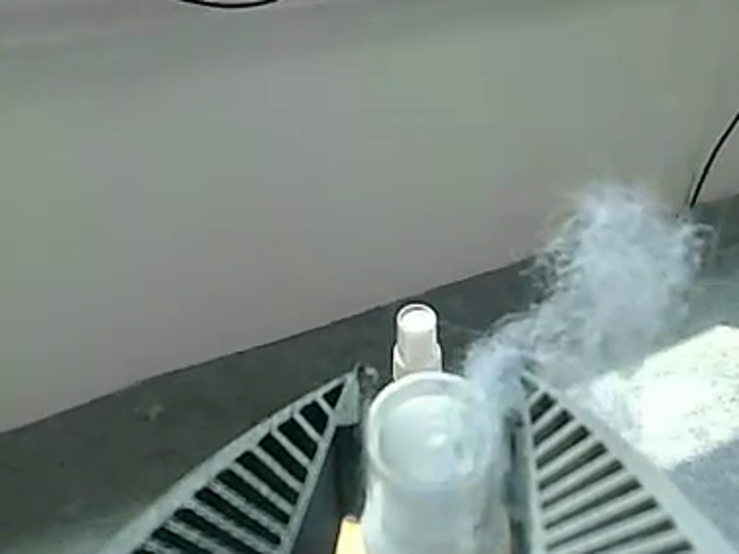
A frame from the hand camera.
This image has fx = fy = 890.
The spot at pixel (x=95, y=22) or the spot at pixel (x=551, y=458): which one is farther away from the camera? The spot at pixel (x=95, y=22)
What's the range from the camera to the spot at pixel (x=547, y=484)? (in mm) 108 millimetres
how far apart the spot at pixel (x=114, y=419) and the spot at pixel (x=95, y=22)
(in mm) 249 millimetres
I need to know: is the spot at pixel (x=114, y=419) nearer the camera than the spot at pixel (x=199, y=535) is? No
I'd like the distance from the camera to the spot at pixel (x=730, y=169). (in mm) 782 millimetres
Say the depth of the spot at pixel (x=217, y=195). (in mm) 546 millimetres
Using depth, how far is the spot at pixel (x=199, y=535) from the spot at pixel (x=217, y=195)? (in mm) 457 millimetres
